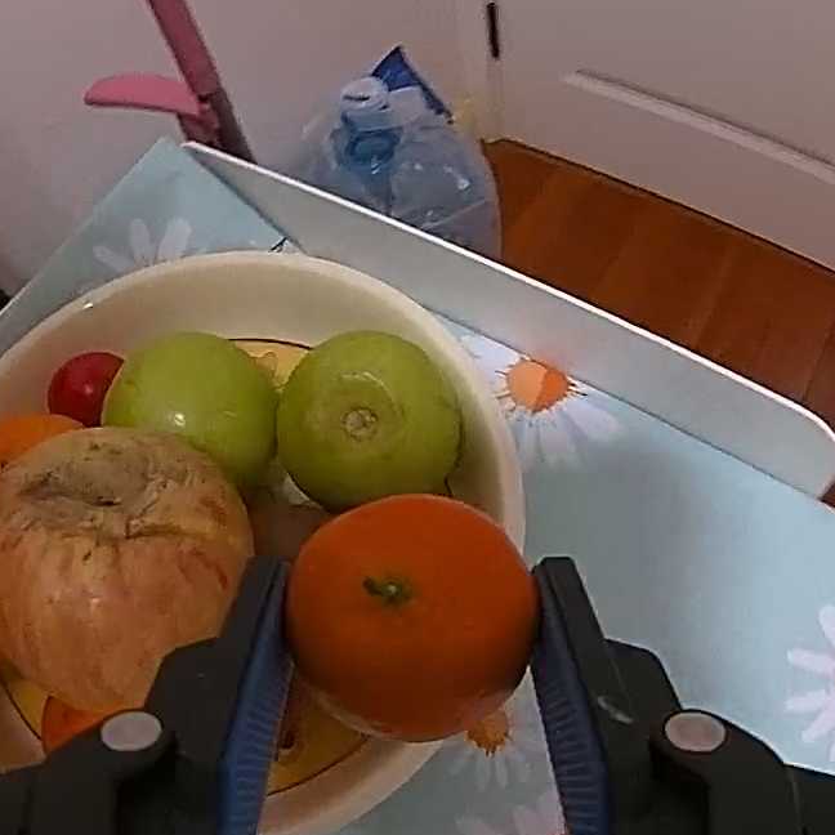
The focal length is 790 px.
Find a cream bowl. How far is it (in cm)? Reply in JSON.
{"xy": [197, 285], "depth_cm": 27.4}
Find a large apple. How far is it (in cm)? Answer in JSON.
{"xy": [114, 562], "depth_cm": 15.1}
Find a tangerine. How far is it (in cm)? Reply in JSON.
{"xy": [410, 626], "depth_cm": 9.7}
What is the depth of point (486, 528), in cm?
10.9
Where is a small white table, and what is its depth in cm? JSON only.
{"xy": [532, 291], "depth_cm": 24.3}
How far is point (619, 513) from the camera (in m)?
0.235
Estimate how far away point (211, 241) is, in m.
0.298
